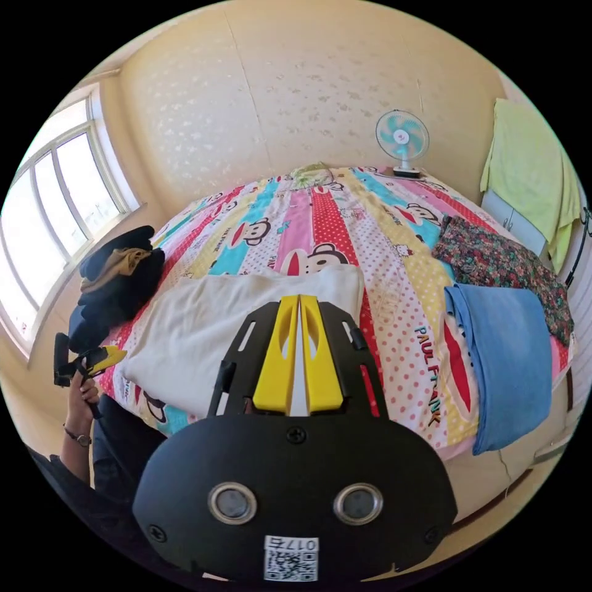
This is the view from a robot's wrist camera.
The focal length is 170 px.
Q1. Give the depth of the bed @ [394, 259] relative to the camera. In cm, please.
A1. approximately 39.5 cm

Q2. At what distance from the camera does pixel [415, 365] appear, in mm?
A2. approximately 227 mm

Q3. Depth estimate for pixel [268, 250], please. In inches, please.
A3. approximately 21.3 in

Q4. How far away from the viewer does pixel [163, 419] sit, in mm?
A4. approximately 239 mm

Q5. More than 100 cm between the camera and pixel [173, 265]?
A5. no

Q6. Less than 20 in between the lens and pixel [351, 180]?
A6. no

